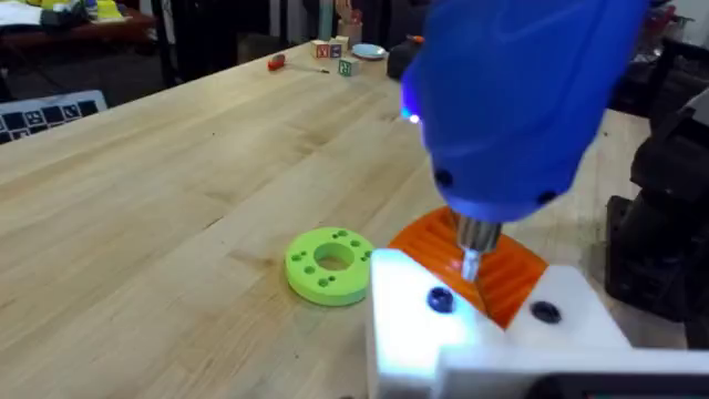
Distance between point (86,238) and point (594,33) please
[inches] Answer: 17.4
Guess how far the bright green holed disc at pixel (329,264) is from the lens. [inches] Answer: 15.4
